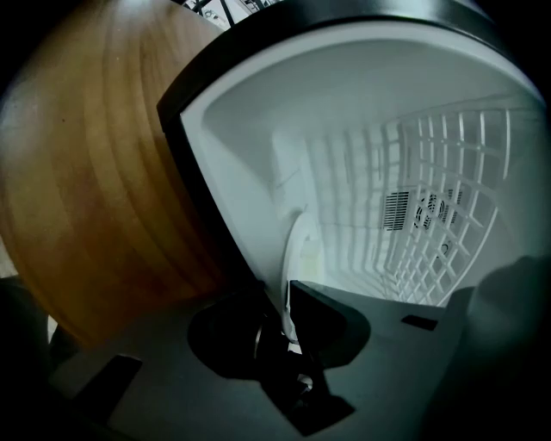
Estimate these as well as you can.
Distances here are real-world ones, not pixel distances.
Q: Say how far the spot at pixel (354, 235) is from the spot at pixel (328, 209). Tell me briefly.
A: About 8.6 centimetres, straight-line.
Q: Say how far the spot at pixel (356, 270) is from the spot at pixel (336, 123). Tell me briefly.
A: About 33.8 centimetres, straight-line.
Q: Say how far the spot at pixel (385, 212) is from the spot at pixel (339, 168). Tell me briefly.
A: About 12.7 centimetres, straight-line.
Q: Find the distance between the spot at pixel (336, 123) and the camera. Tell me briefly.
A: About 16.3 centimetres.
Q: What's the distance to the spot at pixel (354, 235) from the camera position? Tell me briefly.
A: Depth: 25.9 centimetres.
Q: between the spot at pixel (356, 270) and the spot at pixel (339, 168) which is further from camera
Answer in a sentence.
A: It would be the spot at pixel (356, 270).
Q: What's the z-distance of the spot at pixel (385, 212) from the camera? Tell me briefly.
A: Depth: 20.9 centimetres.
Q: Range to the spot at pixel (352, 234)? Tell me briefly.
A: 25.9 centimetres.
